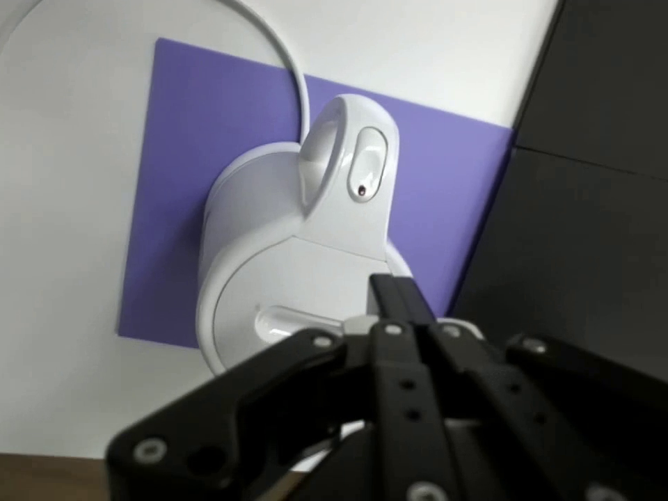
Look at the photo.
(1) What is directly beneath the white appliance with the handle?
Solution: A purple sheet
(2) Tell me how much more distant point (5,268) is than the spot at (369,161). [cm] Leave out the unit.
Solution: 15.8
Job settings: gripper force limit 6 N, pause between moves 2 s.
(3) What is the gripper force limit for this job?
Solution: The gripper force limit is 6 N.
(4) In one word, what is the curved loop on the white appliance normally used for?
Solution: Holding
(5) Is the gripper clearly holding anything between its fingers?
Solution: No, nothing clearly held
